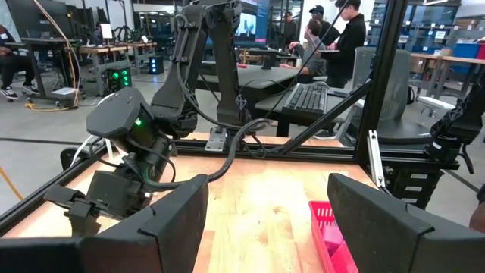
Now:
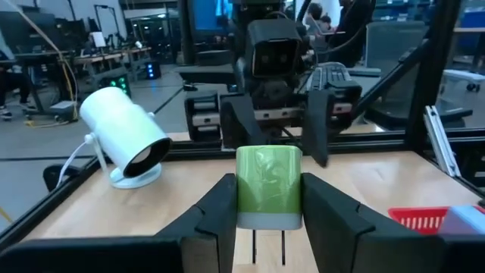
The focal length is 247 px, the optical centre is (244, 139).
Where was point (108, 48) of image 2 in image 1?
[114, 40]
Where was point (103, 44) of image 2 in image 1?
[110, 36]
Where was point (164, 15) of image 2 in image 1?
[172, 12]
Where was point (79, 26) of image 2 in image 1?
[87, 15]
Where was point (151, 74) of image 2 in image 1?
[154, 69]
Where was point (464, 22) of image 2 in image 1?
[455, 51]
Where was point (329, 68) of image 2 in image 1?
[311, 87]
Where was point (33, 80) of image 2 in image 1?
[38, 64]
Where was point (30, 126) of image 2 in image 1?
[31, 108]
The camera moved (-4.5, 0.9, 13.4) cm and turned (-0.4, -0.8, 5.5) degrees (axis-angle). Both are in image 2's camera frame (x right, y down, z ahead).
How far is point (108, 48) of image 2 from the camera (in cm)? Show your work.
In image 1: (114, 40)
Lens distortion: small
With the camera's turn undone = (114, 40) rotated by (0.4, 0.8, -5.5) degrees = (109, 51)
Parallax in y = 51 - 48 = 3 px, too small to triangulate
Depth ≈ 455.3 cm
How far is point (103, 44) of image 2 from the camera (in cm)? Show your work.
In image 1: (110, 36)
Lens distortion: small
With the camera's turn undone = (110, 36) rotated by (0.4, 0.8, -5.5) degrees = (105, 48)
Parallax in y = 48 - 44 = 4 px, too small to triangulate
Depth ≈ 436.6 cm
